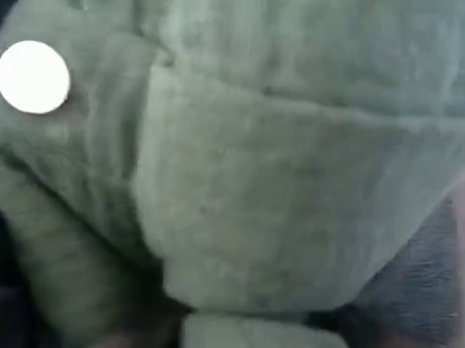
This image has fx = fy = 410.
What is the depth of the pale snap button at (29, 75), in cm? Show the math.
Physical span ~ 1.8 cm
Edge pixels: (5, 51), (59, 105)
Apparent span = sqrt((59 - 5)**2 + (105 - 51)**2) = 76 px
Distance = focal length * physical span / apparent span = 410 * 1.8 / 76 = 9.7 cm
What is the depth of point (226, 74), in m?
0.074
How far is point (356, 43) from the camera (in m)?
0.069
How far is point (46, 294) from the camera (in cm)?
11.6
